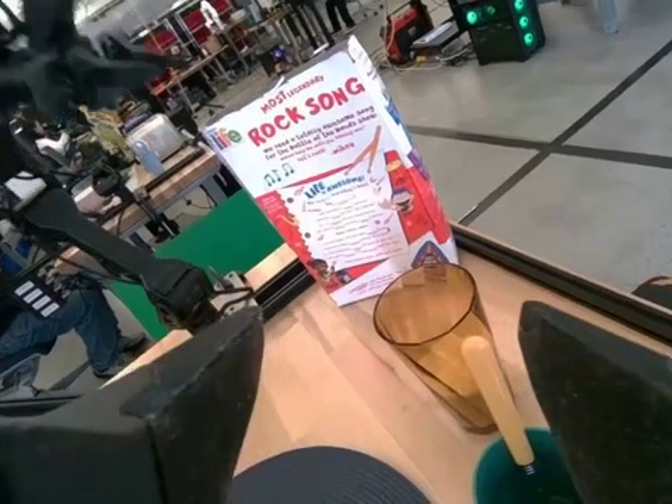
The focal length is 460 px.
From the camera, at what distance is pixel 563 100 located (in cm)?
255.0

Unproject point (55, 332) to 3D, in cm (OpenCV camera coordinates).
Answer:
(-131.7, 37.8, 214.4)

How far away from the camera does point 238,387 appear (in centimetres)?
8.7

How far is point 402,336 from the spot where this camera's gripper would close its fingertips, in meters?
0.306

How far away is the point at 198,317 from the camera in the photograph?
72.1 centimetres

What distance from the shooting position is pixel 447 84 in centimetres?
368.1

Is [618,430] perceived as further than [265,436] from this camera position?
No

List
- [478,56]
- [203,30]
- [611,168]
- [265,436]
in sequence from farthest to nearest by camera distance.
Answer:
[203,30] → [478,56] → [611,168] → [265,436]

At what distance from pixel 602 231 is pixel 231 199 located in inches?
57.97

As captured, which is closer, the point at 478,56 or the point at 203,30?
the point at 478,56

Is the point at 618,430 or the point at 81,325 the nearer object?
the point at 618,430

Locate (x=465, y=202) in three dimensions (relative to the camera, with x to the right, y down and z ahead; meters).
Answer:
(0.645, -0.247, 2.240)

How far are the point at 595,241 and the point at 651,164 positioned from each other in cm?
48.5

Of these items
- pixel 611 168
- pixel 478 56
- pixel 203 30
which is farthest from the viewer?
pixel 203 30

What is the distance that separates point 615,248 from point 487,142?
4.019ft

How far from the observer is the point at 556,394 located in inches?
3.51

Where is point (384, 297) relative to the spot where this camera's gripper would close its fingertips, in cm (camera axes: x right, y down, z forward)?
(3.0, 2.2, 29.0)

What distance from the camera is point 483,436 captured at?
42.8 cm

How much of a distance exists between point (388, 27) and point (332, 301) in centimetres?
457.4

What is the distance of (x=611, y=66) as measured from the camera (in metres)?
2.554

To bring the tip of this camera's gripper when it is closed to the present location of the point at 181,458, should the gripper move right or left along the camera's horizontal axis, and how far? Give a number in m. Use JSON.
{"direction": "left", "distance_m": 0.035}

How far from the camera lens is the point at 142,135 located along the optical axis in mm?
2149

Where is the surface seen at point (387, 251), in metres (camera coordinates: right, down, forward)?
(0.067, -0.001, 0.590)

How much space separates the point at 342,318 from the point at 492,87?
301.3cm

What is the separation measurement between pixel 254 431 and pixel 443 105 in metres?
3.237

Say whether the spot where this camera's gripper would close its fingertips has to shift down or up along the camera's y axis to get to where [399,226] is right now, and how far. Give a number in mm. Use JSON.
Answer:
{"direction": "up", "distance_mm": 50}

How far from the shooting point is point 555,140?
7.425ft
